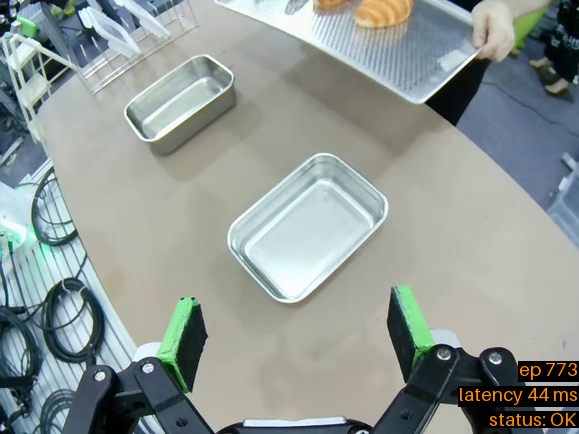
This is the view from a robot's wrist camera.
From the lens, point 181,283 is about 43.2 centimeters away.
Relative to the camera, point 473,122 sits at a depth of 159.3 centimeters.
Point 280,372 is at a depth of 37.8 centimeters.
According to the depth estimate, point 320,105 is 52.1 centimeters from the camera.
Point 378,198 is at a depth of 41.2 centimeters.
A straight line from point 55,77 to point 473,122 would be 292.7 centimeters long.
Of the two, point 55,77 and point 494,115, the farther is point 55,77.
